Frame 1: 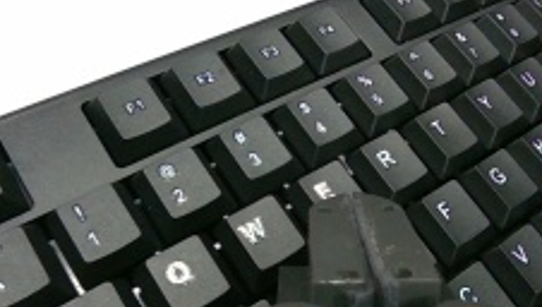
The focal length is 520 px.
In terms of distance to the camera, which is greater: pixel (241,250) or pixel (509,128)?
pixel (509,128)
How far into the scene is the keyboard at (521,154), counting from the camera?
~135 millimeters
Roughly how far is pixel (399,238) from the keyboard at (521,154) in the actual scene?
~72 millimeters
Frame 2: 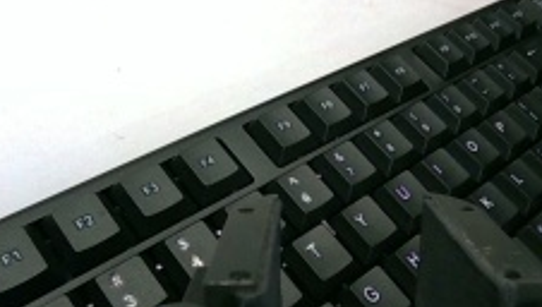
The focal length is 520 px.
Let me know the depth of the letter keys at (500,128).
~189 millimeters
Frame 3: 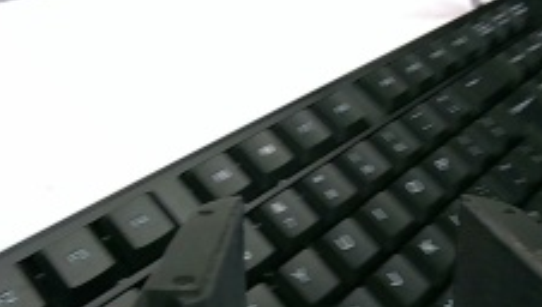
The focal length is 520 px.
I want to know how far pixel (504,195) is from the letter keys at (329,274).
~83 millimeters
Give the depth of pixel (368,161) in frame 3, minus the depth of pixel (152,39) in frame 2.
-37 millimeters
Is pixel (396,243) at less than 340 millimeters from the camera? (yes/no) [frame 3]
yes
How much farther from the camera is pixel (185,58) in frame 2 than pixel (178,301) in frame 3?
143 millimeters
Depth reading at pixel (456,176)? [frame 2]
~170 millimeters
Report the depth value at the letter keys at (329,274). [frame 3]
~150 millimeters
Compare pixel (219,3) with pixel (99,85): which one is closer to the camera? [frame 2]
pixel (99,85)
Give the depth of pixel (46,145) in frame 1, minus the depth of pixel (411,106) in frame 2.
-68 millimeters
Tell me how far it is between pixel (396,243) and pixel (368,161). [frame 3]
~31 millimeters
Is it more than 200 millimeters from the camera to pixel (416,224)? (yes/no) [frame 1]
no
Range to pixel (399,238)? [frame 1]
~82 millimeters
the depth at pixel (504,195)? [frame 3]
~189 millimeters
